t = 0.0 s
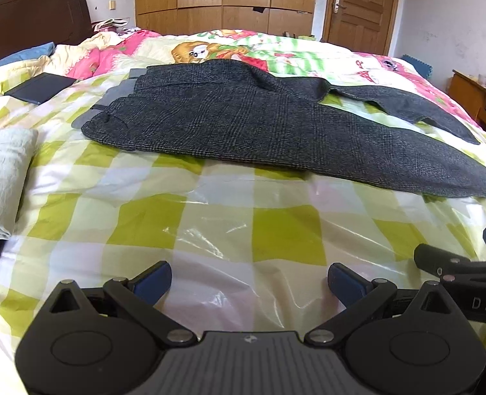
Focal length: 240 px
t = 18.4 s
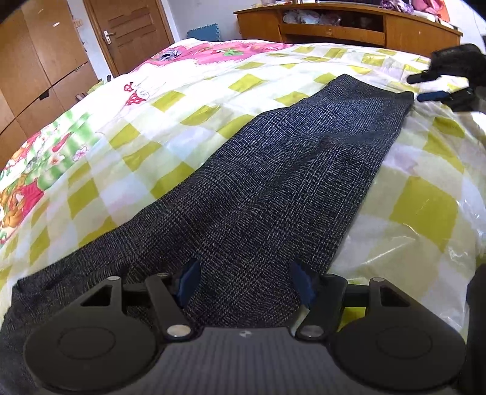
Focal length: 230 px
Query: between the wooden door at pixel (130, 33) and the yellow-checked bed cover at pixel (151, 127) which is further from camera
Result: The wooden door.
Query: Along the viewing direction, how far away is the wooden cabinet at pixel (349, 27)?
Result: Roughly 728 mm.
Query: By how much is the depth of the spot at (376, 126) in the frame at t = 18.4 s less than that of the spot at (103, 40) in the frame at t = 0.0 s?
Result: 684 mm.
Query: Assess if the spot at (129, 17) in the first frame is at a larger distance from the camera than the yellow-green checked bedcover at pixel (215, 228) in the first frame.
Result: Yes.
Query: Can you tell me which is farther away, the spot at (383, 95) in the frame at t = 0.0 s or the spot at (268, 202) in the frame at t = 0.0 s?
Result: The spot at (383, 95) in the frame at t = 0.0 s.
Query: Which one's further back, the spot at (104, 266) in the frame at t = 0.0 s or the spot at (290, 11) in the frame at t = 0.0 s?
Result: The spot at (290, 11) in the frame at t = 0.0 s.
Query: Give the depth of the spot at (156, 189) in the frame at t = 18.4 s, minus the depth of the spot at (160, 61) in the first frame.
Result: -411 mm.
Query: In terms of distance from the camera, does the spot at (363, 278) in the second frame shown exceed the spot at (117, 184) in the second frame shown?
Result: No.
